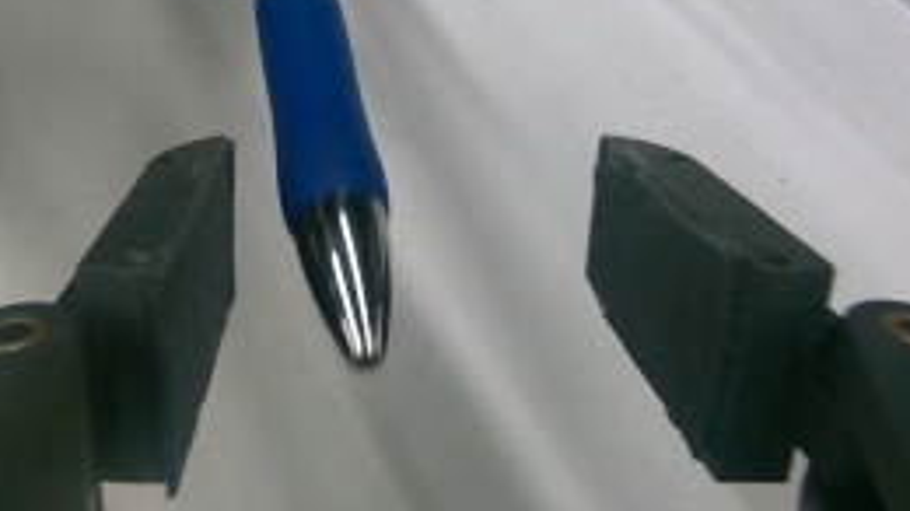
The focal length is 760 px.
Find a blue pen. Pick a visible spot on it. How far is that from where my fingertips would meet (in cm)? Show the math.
Where the fingertips would meet: pixel (405, 193), depth ≈ 11.2 cm
Blue pen: pixel (334, 183), depth ≈ 9.6 cm
Ahead = object depth − fingertip depth = 9.6 − 11.2 = -1.6 cm
Right of the fingertips ≈ -1.0 cm
Down from the fingertips ≈ -0.2 cm
Total distance = √(ahead² + right² + down²) = √((-1.6)² + (-1.0)² + (-0.2)²) = 1.9 cm
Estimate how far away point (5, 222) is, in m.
0.17
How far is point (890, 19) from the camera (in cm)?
17.7
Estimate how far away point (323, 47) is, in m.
0.11
